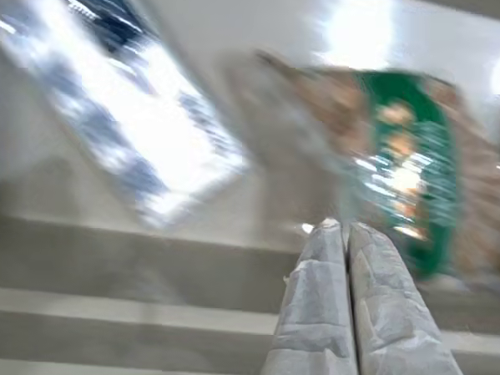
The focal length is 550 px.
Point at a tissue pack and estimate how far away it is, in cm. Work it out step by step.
Location: (120, 128)
Endpoints: (69, 127), (171, 53)
Apparent size = √((171 − 69)² + (127 − 53)²) = 126 px
Real size ≈ 9.4 cm
Depth = focal length × real size ÷ apparent size = 550 × 9.4 ÷ 126 = 41.0 cm
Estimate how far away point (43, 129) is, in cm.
44.0
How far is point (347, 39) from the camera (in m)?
0.461
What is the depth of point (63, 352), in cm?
29.7
